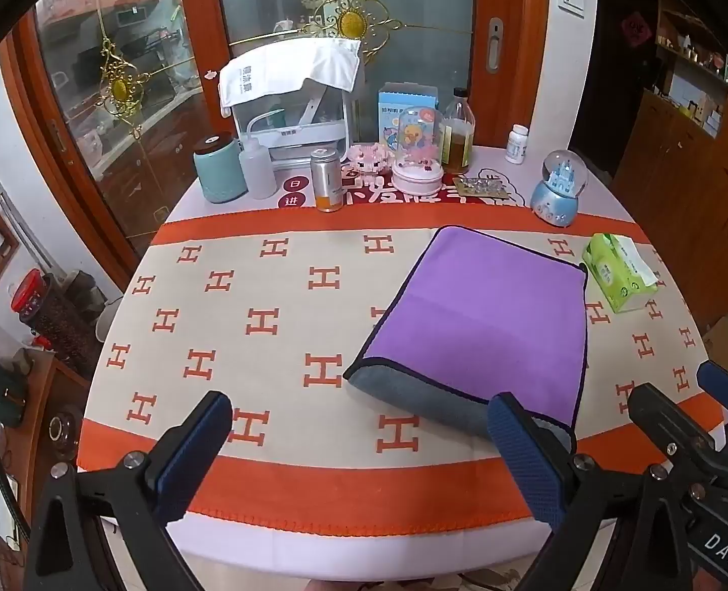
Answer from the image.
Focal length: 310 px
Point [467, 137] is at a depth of 22.3 inches.
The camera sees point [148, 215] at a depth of 38.4 inches.
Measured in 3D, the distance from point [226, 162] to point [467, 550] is 28.7 inches.
